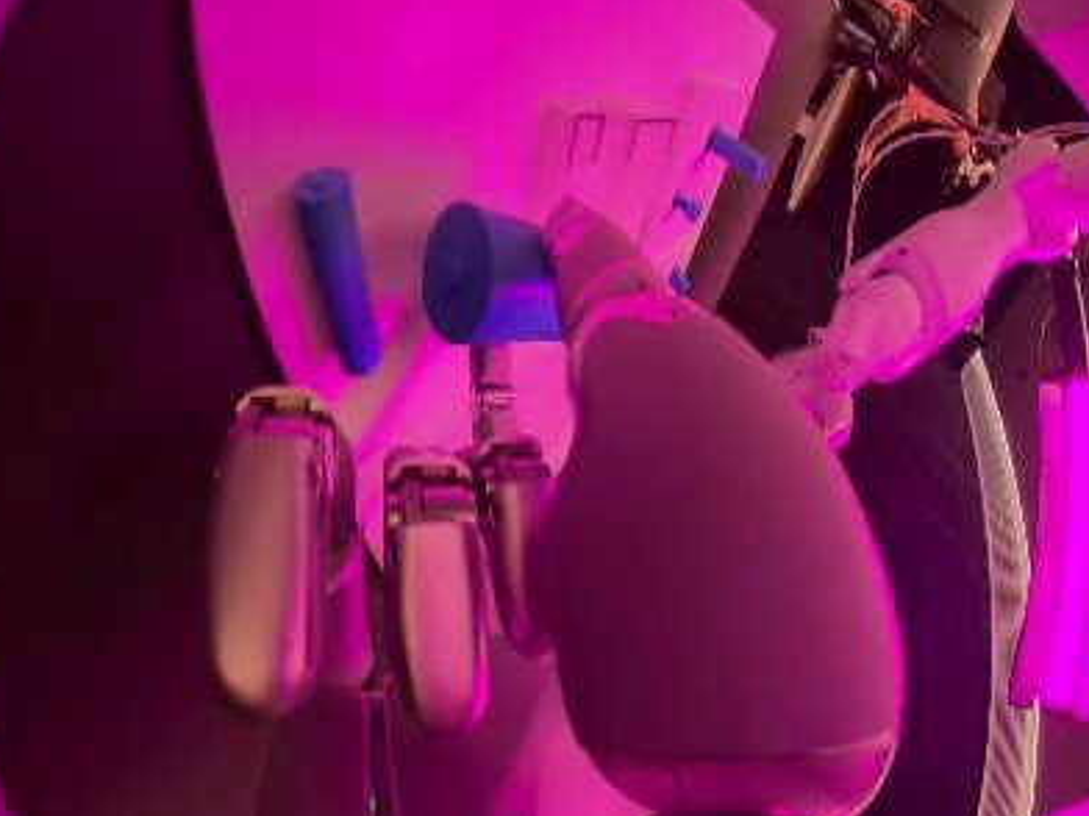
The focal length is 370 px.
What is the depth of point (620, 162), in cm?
15.7
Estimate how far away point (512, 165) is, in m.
0.13
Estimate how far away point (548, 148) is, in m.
0.13
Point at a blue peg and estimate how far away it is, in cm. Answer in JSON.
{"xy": [337, 267], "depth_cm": 7.8}
